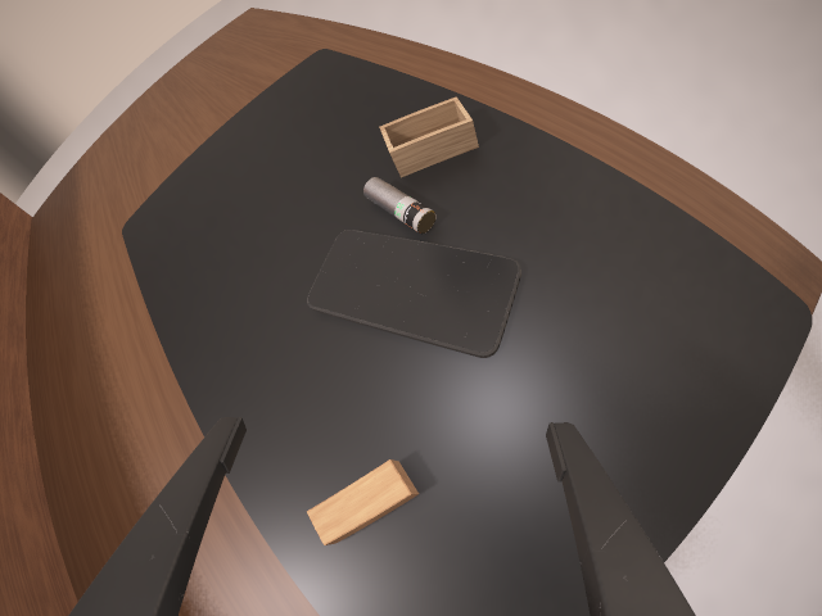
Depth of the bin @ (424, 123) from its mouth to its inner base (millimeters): 29
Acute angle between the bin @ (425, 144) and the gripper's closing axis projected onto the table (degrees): 17
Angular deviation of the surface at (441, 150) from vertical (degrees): 0
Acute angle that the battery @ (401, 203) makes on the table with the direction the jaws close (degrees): 45
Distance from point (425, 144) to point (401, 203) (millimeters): 63
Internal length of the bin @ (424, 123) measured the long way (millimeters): 69
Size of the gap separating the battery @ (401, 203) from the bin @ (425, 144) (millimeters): 17
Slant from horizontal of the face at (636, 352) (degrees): 0
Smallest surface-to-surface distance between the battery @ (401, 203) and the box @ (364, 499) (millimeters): 174
